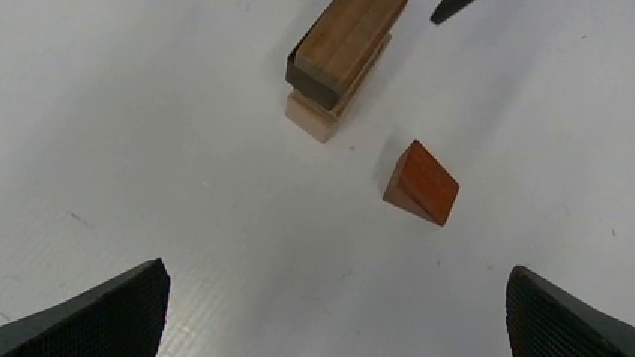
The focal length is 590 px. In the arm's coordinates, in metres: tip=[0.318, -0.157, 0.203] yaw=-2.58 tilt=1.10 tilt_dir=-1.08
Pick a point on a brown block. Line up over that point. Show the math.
Brown block: at (424, 189)
Spot straight below the gripper: (300, 305)
Gap right in the image: about 0.068 m
Gap up in the image: about 0.066 m
Image right, in the arm's axes = (cos(yaw), sin(yaw)) = (cos(-2.58), sin(-2.58)) = (-0.846, -0.533)
Image up, in the arm's axes = (-sin(yaw), cos(yaw)) = (0.533, -0.846)
Move = gap right * image right + gap up * image up = 0.068 * (-0.846, -0.533) + 0.066 * (0.533, -0.846) = (-0.022, -0.092) m
New position = tip + move = (0.318, -0.157) + (-0.022, -0.092) = (0.296, -0.249) m
Distance to move = sqrt((-0.022)^2 + (-0.092)^2) = 0.095 m
Lined up to begin with (within 0.02 m)? 0.095 >= 0.02, so no
